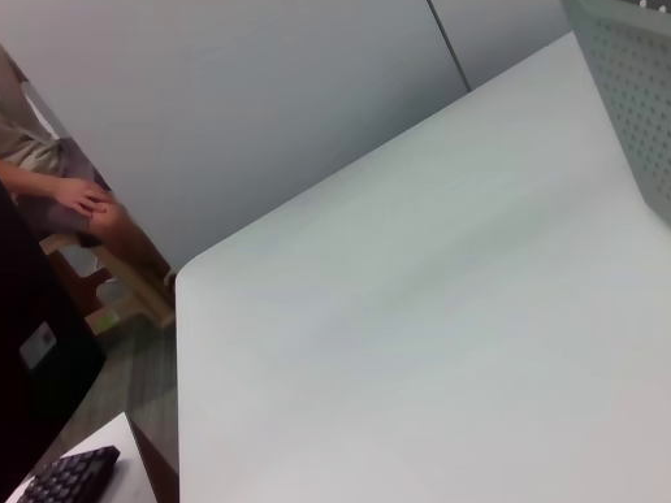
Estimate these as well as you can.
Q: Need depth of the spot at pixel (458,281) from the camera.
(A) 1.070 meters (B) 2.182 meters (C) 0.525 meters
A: C
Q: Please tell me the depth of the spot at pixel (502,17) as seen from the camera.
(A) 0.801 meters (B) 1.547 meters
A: A
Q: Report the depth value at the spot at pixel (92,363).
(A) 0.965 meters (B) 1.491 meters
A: A
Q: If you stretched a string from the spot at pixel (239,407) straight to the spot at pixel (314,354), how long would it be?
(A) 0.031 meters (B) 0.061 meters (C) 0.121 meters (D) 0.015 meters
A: B
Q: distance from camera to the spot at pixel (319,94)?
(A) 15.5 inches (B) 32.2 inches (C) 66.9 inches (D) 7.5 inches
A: B
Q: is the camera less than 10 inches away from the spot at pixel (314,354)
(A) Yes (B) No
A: B
